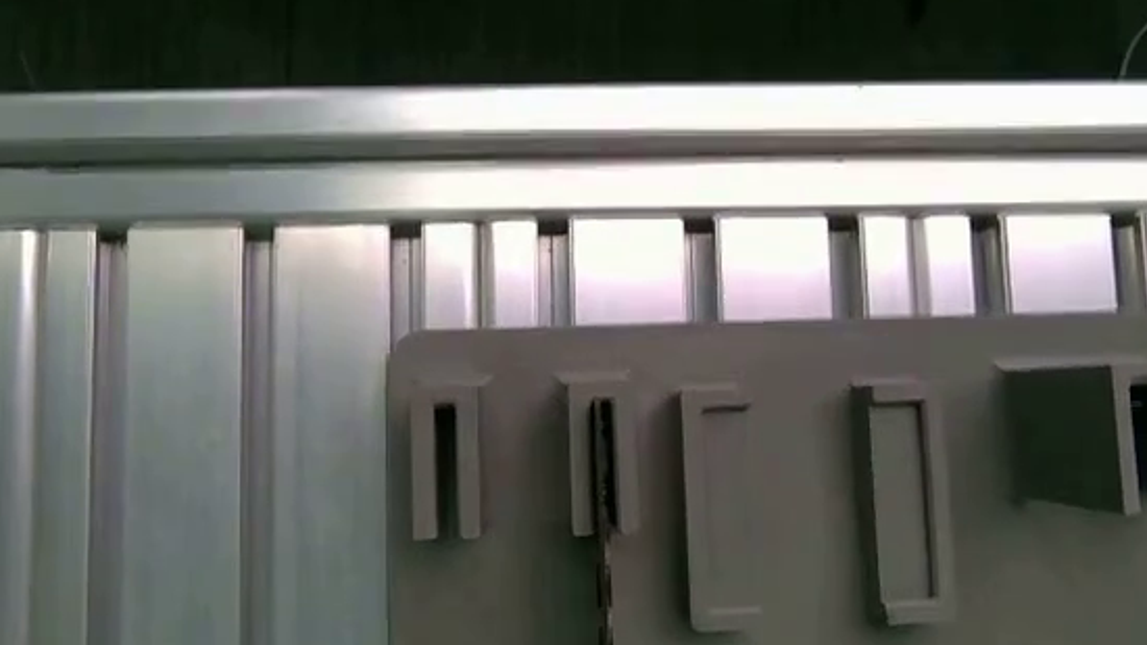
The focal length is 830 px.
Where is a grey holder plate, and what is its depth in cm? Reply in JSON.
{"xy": [860, 595], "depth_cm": 20.9}
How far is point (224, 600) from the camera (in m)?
0.210
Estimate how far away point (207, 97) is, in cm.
21.7
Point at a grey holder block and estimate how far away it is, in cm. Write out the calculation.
Pixel: (901, 487)
Edges: (895, 381), (912, 623)
Size in pixels = √((912 − 895)² + (623 − 381)²) = 243 px
Actual size ≈ 5.8 cm
Distance from the camera = focal length × actual size / size in pixels = 830 × 5.8 / 243 = 19.8 cm
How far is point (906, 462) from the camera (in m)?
0.203
